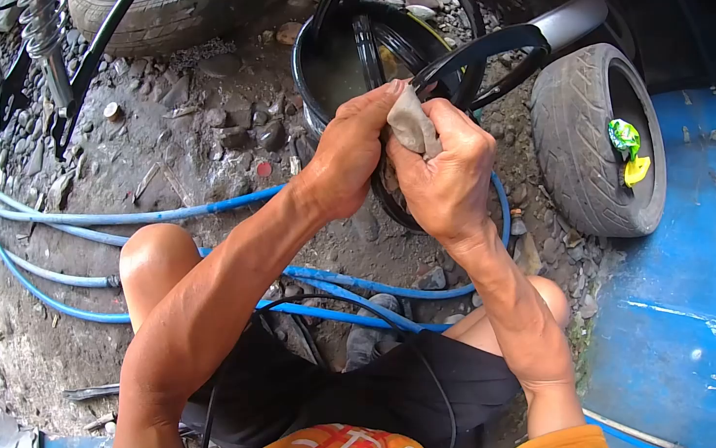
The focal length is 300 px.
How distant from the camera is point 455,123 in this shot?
0.199 meters

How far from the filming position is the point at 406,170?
0.725 ft

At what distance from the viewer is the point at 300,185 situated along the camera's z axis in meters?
0.220

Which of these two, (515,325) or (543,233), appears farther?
(543,233)

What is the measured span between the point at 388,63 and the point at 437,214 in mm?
359

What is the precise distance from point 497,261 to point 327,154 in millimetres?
164

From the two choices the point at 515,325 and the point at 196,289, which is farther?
the point at 515,325

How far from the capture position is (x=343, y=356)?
58.8 centimetres

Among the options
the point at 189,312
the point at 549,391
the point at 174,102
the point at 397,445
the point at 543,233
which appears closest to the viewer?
the point at 189,312

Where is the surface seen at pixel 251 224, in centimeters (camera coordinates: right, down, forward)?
(-7.9, 0.0, 21.5)

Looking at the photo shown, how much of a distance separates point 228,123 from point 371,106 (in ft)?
1.299

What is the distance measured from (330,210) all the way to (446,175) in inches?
3.65

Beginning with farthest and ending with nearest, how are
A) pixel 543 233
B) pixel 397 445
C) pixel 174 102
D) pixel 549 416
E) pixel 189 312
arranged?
1. pixel 543 233
2. pixel 174 102
3. pixel 397 445
4. pixel 549 416
5. pixel 189 312

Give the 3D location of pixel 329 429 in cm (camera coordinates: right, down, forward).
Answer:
(-3.6, 22.6, 27.4)

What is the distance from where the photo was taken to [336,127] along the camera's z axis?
0.220m

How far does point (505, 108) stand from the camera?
73.5cm

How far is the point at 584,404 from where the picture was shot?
0.730m

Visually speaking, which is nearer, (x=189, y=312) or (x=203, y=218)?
(x=189, y=312)

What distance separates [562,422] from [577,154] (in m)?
0.635

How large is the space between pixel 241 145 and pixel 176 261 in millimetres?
357

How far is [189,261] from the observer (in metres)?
0.239

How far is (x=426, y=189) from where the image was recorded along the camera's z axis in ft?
0.704

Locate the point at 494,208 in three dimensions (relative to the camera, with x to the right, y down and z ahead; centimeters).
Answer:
(35.5, -4.0, 72.4)
